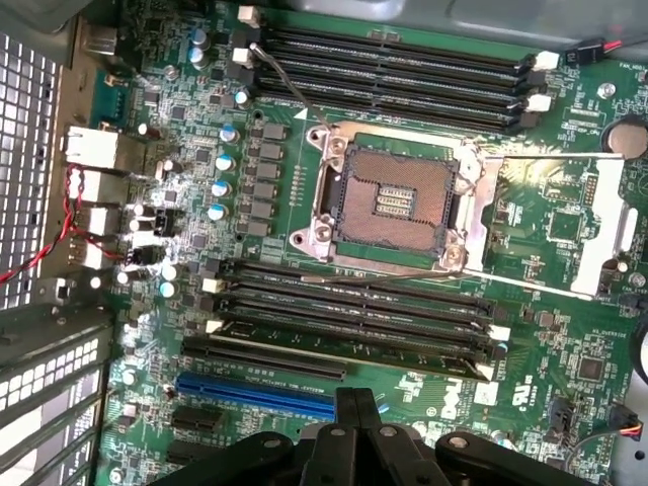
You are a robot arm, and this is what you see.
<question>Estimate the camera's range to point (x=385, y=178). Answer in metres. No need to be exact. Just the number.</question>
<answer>0.21</answer>
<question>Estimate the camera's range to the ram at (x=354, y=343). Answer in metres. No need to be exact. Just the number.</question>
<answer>0.21</answer>
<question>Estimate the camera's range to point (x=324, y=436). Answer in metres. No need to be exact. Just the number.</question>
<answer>0.10</answer>
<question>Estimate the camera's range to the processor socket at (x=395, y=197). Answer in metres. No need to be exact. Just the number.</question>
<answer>0.21</answer>
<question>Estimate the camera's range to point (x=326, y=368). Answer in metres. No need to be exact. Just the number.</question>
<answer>0.21</answer>
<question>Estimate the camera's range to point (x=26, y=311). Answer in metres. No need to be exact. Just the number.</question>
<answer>0.18</answer>
